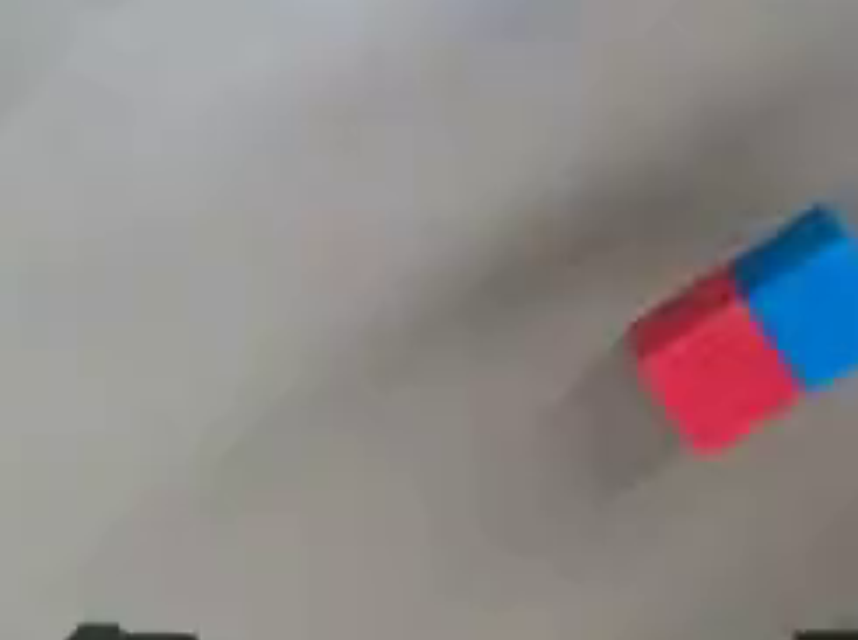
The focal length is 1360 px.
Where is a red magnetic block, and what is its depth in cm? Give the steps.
Position in the image: (705, 361)
Endpoints: (669, 298), (750, 429)
Apparent span = √((750 − 669)² + (429 − 298)²) = 154 px
Actual span ≈ 4.5 cm
Distance = focal length × actual span ÷ apparent span = 1360 × 4.5 ÷ 154 = 39.7 cm
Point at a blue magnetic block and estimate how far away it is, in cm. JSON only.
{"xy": [828, 295], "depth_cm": 37.5}
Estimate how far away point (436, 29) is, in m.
0.387
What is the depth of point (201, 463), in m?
0.411
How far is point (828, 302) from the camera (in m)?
0.375
